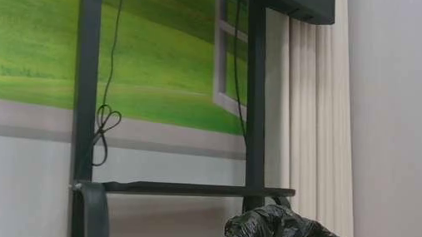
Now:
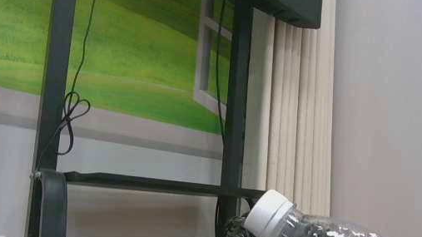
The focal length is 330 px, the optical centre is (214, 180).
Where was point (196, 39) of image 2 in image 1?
[213, 43]
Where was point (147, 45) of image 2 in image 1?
[167, 52]
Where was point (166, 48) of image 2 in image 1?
[184, 54]
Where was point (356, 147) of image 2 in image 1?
[376, 140]
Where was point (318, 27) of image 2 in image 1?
[332, 22]
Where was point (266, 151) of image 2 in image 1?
[288, 149]
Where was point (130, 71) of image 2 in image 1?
[152, 80]
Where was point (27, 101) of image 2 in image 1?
[59, 116]
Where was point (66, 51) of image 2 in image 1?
[95, 65]
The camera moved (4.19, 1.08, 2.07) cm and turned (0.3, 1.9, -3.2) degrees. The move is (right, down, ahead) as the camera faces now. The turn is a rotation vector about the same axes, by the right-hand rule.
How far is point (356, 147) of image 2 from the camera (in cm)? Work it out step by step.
In image 1: (376, 140)
Lens distortion: small
Corrected for the turn = (376, 140) rotated by (-0.3, -1.9, 3.2) degrees = (364, 151)
Parallax in x = 364 − 356 = 8 px, too small to triangulate
Estimated depth ≈ 120.3 cm
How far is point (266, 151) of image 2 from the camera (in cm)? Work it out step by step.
In image 1: (288, 149)
Lens distortion: small
Corrected for the turn = (288, 149) rotated by (-0.3, -1.9, 3.2) degrees = (278, 155)
Parallax in x = 278 − 266 = 12 px
Pixels from centre = 278 − 214 = 64 px
Depth = (focal length × move right − pixels from centre × move ahead) ÷ parallax = (330 × 4.19 − 64 × 2.07) ÷ 12 = (1382.7 − 132.48) ÷ 12 = 1250.22 ÷ 12 = 104.2 cm
